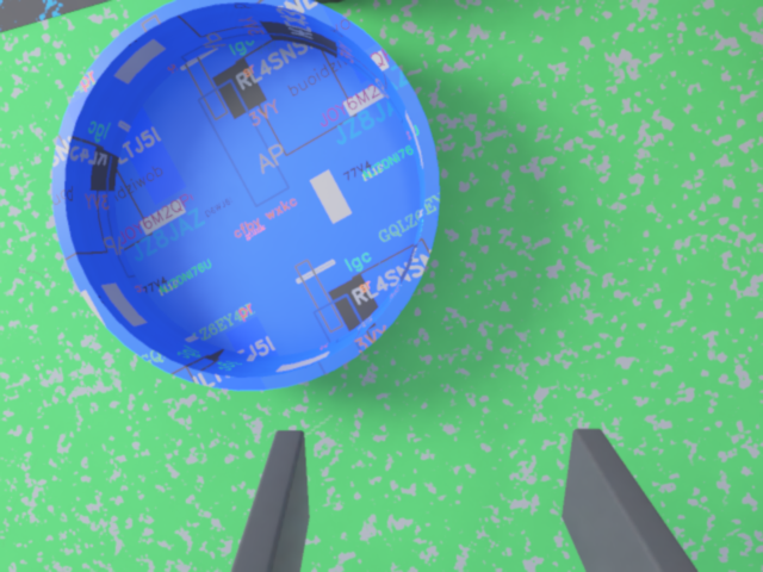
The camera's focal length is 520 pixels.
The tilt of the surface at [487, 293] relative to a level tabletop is 0 degrees.
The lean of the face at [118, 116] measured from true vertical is 7 degrees.
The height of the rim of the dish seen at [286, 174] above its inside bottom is 0.7 inches.
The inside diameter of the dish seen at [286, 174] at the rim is 3.3 inches.
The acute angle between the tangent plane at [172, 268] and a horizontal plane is 0 degrees.
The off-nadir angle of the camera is 7 degrees.
